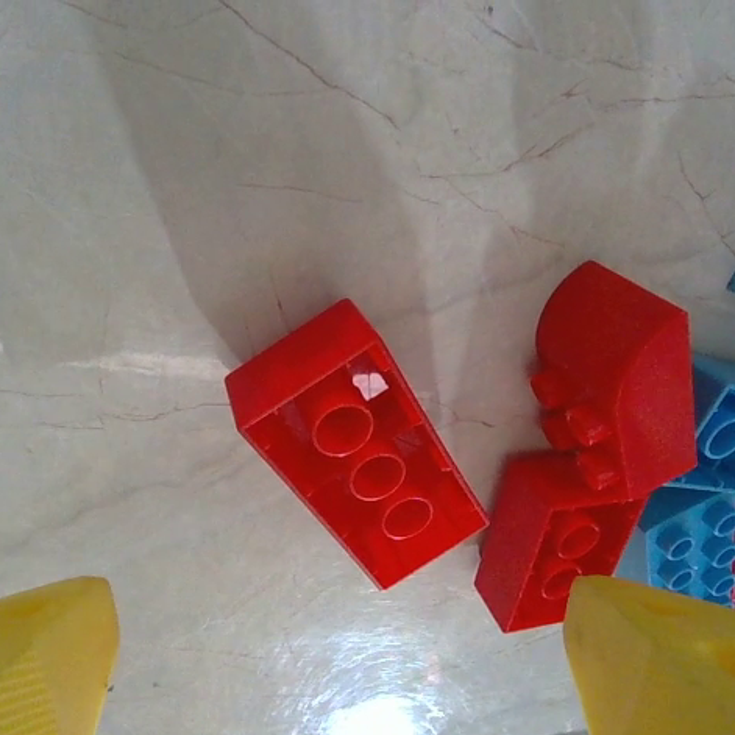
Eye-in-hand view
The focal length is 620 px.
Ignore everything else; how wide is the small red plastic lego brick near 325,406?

~3.0 centimetres

